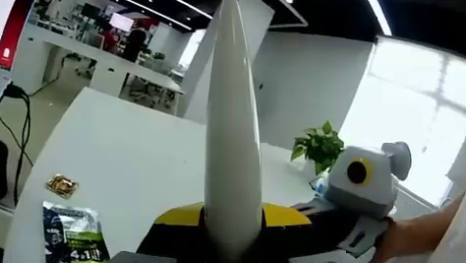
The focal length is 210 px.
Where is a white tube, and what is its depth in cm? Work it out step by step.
Position in the image: (234, 164)
Opposite edges: (206, 156), (260, 156)
Size in pixels = 260 - 206 = 54 px
Real size ≈ 2.5 cm
Depth = focal length × real size / size in pixels = 210 × 2.5 / 54 = 9.7 cm
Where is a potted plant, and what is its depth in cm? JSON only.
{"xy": [321, 145], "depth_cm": 115.8}
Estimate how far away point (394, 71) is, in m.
2.105
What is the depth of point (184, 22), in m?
5.478
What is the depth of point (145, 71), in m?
2.842
